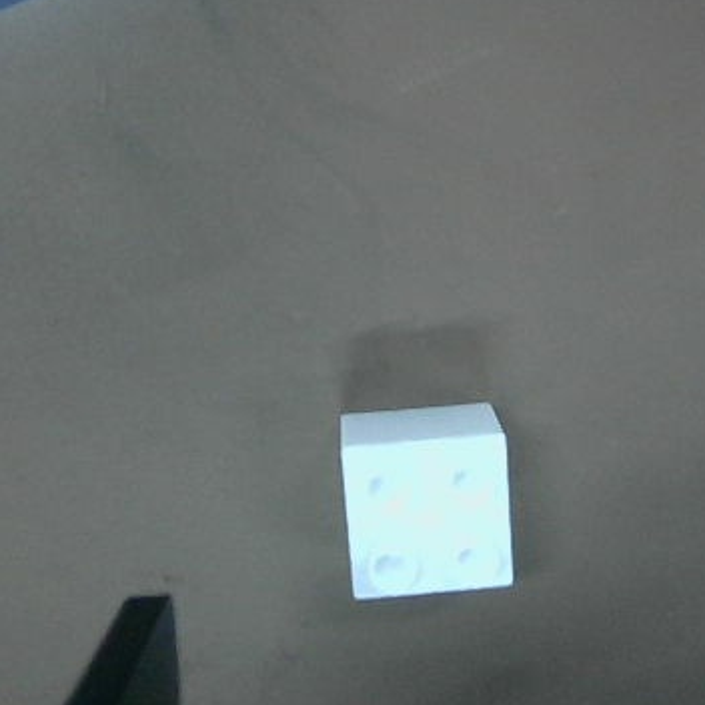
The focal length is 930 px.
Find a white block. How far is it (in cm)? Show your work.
Position in the image: (427, 475)
Opposite edges: (420, 410), (434, 591)
Span in pixels = sqrt((434 - 420)**2 + (591 - 410)**2) = 182 px
Physical span ~ 3.5 cm
Depth = focal length * physical span / span in pixels = 930 * 3.5 / 182 = 17.9 cm
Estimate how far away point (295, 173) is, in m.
0.185
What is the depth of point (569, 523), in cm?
20.1
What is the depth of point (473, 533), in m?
0.179
